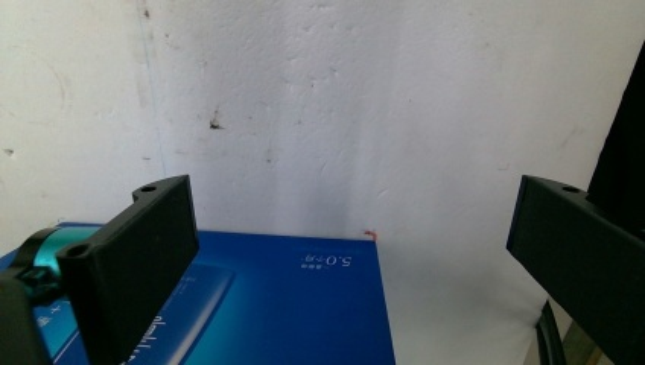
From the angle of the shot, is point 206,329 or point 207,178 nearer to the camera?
point 206,329

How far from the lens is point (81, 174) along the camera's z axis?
0.777ft

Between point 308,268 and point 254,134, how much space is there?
95 millimetres

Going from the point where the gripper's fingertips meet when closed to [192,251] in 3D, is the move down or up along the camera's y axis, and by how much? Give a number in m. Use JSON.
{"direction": "down", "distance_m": 0.019}

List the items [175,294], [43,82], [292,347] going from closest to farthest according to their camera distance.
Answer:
[292,347]
[175,294]
[43,82]

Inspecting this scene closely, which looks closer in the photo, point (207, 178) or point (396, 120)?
point (396, 120)

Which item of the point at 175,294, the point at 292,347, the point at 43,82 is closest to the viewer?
the point at 292,347

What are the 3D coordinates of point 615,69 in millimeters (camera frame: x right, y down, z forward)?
(176, -68, 197)

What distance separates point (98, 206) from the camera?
24.6 centimetres

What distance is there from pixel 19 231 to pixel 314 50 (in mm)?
269

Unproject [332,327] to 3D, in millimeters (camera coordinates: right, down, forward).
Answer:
(5, 75, 170)

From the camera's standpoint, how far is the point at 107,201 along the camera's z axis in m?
0.244

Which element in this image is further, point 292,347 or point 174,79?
point 174,79

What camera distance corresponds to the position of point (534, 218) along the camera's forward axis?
0.089m

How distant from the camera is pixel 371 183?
0.230 m

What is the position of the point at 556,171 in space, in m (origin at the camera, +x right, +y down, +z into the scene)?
(0.157, -0.008, 0.221)

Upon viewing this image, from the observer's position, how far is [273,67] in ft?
0.670

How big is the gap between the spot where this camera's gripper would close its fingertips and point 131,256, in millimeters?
67

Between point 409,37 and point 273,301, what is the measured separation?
0.569ft

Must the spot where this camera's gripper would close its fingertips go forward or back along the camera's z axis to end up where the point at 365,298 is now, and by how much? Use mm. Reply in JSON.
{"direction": "forward", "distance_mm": 78}

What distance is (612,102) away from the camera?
0.204 meters

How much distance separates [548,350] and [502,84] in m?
0.211

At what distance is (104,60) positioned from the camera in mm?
207

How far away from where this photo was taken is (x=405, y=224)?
241mm

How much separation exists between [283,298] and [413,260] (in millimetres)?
111

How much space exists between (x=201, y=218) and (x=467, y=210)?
194 millimetres

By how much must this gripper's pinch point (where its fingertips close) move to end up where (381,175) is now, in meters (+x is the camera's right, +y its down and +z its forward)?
(0.030, -0.007, 0.116)
